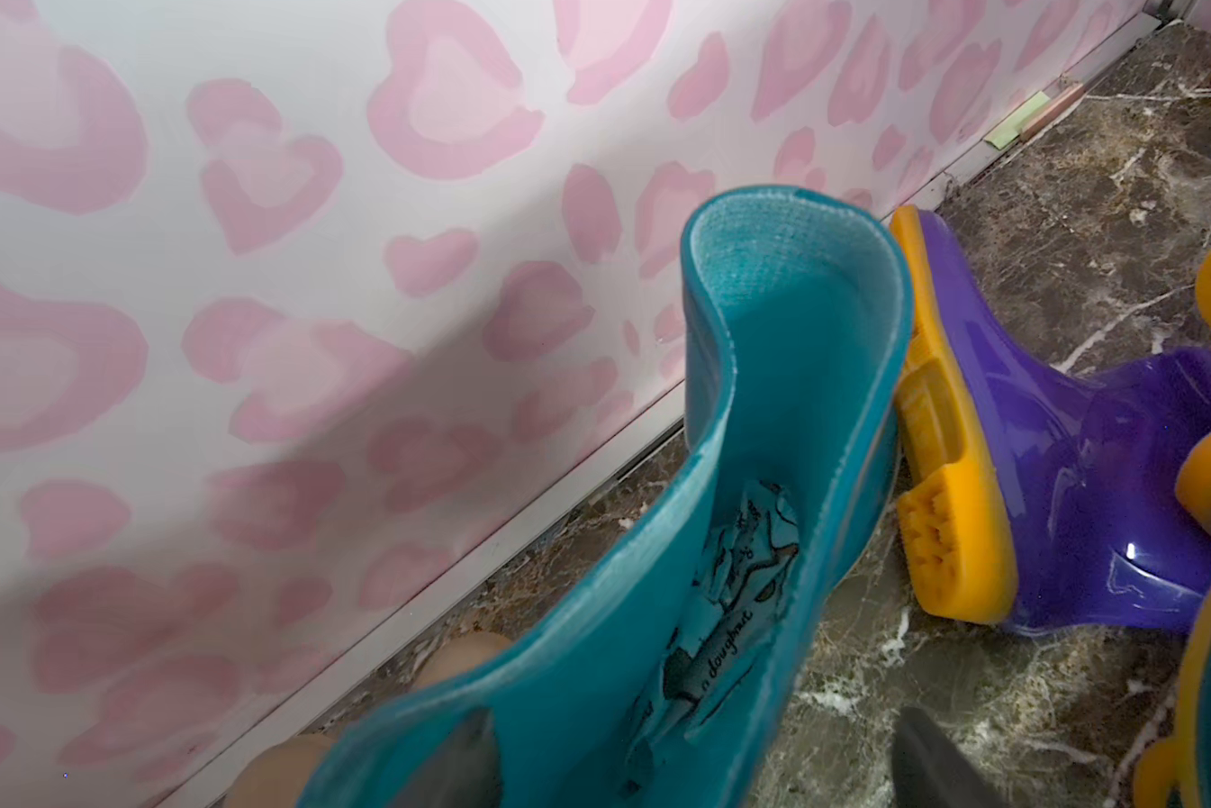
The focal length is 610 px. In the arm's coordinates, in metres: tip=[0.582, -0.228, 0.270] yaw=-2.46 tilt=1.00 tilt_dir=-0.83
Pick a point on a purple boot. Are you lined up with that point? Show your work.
Purple boot: pixel (1045, 526)
Where the gripper would land if it went straight down: (738, 765)
Gap right in the image ≈ 0.157 m
Gap up in the image ≈ 0.095 m
Image right, in the arm's axes = (cos(yaw), sin(yaw)) = (cos(-2.46), sin(-2.46)) = (-0.777, -0.630)
Image up, in the arm's axes = (-sin(yaw), cos(yaw)) = (0.630, -0.777)
Move = gap right × image right + gap up × image up = 0.157 × (-0.777, -0.630) + 0.095 × (0.630, -0.777) = (-0.062, -0.173) m
Goal = tip + move = (0.582, -0.228) + (-0.062, -0.173) = (0.520, -0.401) m
Length of the move = √((-0.062)² + (-0.173)²) = 0.184 m
Lined up (within 0.02 m)? 0.184 ≥ 0.02, so no
